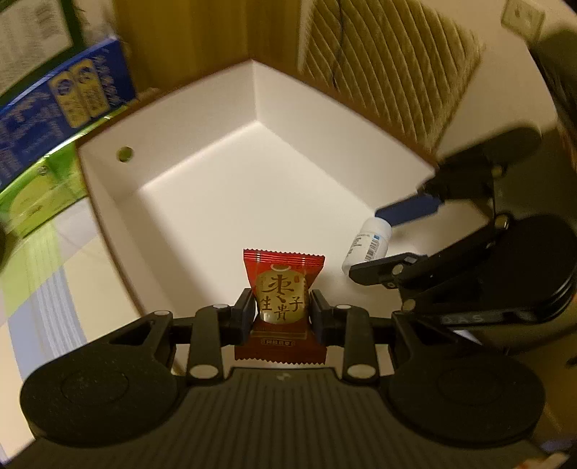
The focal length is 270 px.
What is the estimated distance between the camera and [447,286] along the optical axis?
103 mm

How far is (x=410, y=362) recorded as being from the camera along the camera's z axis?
0.060 metres

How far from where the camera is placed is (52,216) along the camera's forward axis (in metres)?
0.299

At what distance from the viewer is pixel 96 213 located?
6.73 inches

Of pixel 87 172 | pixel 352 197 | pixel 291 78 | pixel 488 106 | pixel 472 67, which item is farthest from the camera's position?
pixel 488 106

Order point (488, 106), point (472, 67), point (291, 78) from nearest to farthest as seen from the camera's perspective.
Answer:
point (291, 78)
point (472, 67)
point (488, 106)

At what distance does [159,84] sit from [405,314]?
0.613m

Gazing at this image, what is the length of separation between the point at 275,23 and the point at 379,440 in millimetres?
815

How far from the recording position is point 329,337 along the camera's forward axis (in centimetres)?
9.9

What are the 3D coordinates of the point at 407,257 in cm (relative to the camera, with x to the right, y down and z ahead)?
(7.2, 1.6, 14.3)

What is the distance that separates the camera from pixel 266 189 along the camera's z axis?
326 mm

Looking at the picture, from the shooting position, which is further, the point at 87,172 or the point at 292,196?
the point at 292,196

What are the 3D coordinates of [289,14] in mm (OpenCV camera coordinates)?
(16, -611, 581)

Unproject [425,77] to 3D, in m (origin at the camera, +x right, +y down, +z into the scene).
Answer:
(0.303, -0.325, 0.447)

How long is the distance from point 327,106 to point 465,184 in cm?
17.5

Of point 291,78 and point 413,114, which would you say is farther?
point 413,114

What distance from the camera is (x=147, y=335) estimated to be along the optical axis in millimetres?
81

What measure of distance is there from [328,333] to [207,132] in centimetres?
32.4

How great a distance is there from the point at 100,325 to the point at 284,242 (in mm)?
230

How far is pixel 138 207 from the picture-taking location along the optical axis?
30.7 centimetres

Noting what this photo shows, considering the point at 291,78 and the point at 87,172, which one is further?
the point at 291,78

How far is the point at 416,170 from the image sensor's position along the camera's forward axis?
0.223 m

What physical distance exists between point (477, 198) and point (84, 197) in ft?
1.506
